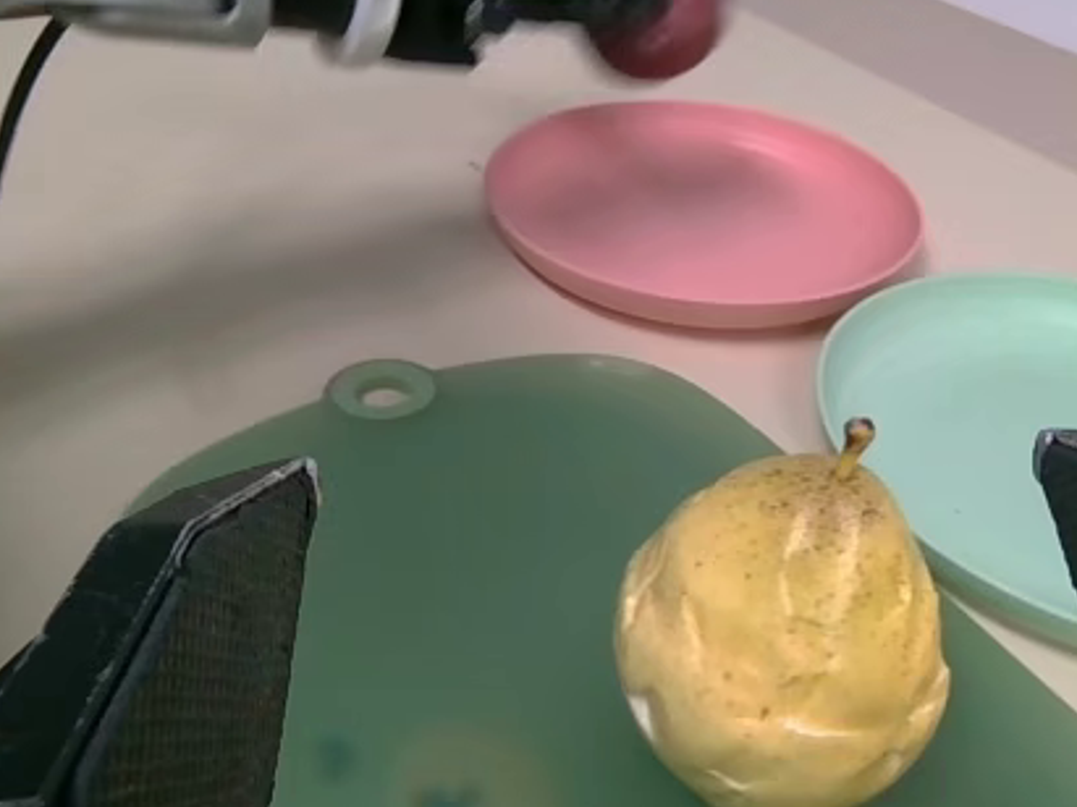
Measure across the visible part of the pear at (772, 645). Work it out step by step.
Real span ~ 6.7 cm
Opposite edges: (630, 701), (930, 584)
Apparent span = sqrt((930 - 630)**2 + (701 - 584)**2) = 322 px
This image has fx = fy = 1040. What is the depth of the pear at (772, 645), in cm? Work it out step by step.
Depth = focal length * real span / apparent span = 1040 * 6.7 / 322 = 21.6 cm
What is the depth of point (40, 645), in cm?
6.5
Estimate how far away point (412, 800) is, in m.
0.24
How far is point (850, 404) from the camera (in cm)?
36.6
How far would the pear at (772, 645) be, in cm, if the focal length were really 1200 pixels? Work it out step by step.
Depth = focal length * real span / apparent span = 1200 * 6.7 / 322 = 25.0 cm
